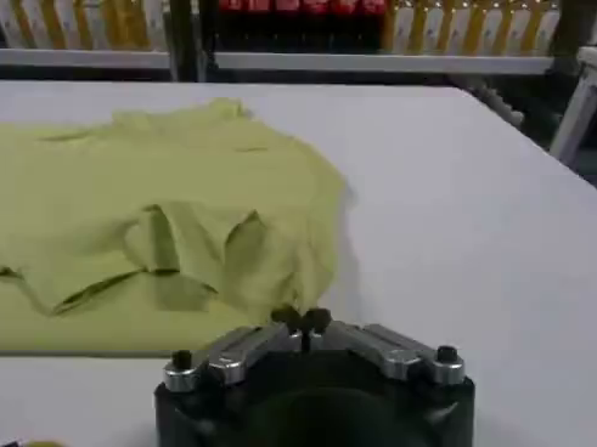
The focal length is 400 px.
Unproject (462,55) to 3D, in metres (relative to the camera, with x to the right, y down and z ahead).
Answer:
(0.432, -0.443, 1.071)

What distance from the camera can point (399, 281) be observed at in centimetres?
26.3

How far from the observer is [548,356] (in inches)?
8.63

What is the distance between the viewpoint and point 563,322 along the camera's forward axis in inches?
9.47

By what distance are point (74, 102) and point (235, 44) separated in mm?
621

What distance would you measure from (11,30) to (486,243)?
1.221 metres

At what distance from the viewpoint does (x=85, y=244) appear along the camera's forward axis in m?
0.255

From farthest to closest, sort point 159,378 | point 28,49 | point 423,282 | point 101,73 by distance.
1. point 101,73
2. point 28,49
3. point 423,282
4. point 159,378

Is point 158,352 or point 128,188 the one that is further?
point 128,188

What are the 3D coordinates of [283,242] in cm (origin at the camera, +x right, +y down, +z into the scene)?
(-1.0, 1.3, 26.7)

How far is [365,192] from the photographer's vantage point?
14.07 inches

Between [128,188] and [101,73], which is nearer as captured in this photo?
[128,188]

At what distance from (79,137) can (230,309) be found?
31.3cm

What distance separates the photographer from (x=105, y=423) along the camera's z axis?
175 mm

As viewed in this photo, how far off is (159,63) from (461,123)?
2.686 ft

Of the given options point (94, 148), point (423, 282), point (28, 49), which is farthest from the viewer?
point (28, 49)

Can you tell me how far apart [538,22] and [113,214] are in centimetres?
115.6

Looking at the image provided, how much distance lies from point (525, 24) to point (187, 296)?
116.3 centimetres

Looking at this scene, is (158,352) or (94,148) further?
(94,148)

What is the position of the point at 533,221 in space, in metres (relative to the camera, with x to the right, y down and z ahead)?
(0.191, -0.001, 0.330)

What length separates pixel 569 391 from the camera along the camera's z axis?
0.201 m

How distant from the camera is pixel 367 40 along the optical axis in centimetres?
106.2

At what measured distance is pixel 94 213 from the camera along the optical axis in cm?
31.1
